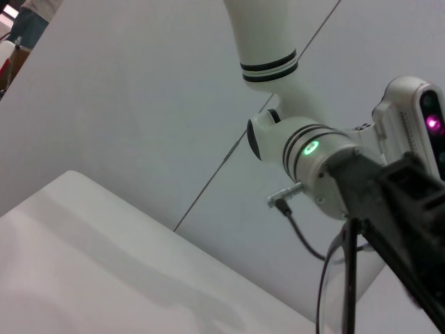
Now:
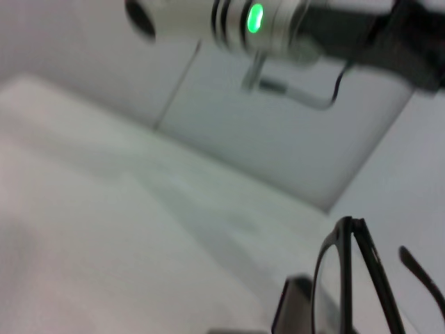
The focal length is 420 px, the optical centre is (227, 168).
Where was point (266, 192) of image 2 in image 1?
[274, 297]
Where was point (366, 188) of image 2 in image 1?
[370, 306]
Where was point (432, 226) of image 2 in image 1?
out of view
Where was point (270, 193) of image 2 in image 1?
[278, 299]
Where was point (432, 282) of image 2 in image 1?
out of view
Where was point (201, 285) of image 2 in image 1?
out of view
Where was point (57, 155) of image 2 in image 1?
[97, 242]
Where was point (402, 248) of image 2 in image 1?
out of view
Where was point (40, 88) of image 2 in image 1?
[86, 177]
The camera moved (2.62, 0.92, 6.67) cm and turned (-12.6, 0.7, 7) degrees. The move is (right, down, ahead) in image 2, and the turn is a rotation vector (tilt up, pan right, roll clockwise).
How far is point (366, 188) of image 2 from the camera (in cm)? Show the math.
Match in image 1: (370, 306)
Lens distortion: small
With the camera's turn undone = (370, 306) rotated by (12.6, -0.7, -7) degrees = (368, 192)
Parallax in y = 192 - 188 = 4 px, too small to triangulate
Estimated depth ≈ 77.0 cm
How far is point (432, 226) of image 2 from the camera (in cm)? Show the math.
Match in image 1: out of view, so can't triangulate
Estimated depth ≈ 62.1 cm
